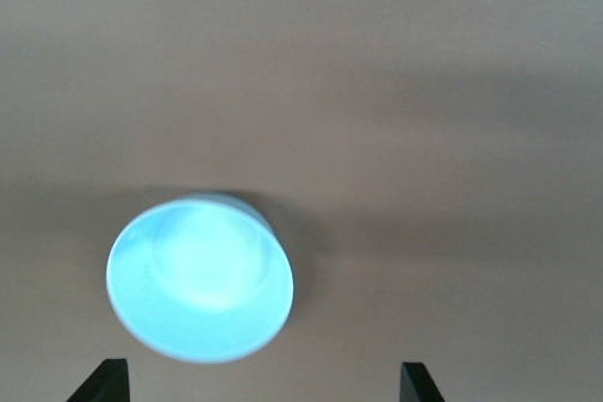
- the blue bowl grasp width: 11.7 centimetres
